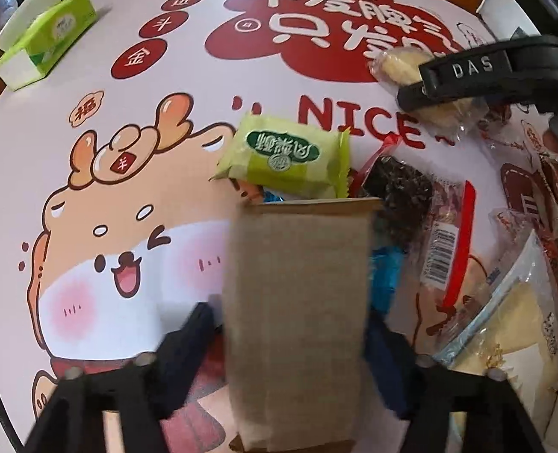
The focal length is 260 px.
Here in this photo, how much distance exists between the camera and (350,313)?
0.094 metres

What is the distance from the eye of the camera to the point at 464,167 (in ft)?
0.526

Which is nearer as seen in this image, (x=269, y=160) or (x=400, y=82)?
(x=269, y=160)

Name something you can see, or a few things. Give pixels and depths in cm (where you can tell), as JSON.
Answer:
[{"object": "green snack packet", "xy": [287, 159], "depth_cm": 13.2}, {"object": "brown kraft-paper snack packet", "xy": [298, 315], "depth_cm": 9.2}, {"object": "dark seed pack", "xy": [401, 195], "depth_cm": 12.9}, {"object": "green tissue box", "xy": [48, 39]}, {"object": "red-striped clear pack", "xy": [447, 251]}, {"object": "pale pack", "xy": [510, 328]}]

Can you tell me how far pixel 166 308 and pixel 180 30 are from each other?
0.831 ft

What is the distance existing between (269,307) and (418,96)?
152 millimetres

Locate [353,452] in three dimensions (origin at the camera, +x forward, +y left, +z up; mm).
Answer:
(100, -41, -124)

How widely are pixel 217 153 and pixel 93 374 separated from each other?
130 mm

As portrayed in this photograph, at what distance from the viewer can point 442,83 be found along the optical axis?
95 mm

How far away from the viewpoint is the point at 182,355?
77mm

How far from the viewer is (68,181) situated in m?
0.141

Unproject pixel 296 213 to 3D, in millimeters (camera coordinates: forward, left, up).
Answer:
(96, -6, 5)

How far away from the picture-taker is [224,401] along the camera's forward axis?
0.108m

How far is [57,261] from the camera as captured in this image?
0.124m

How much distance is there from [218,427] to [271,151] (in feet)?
0.481

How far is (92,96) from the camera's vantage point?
166 millimetres

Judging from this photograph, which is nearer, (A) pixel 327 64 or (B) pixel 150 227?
(B) pixel 150 227

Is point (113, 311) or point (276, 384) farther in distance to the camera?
point (113, 311)
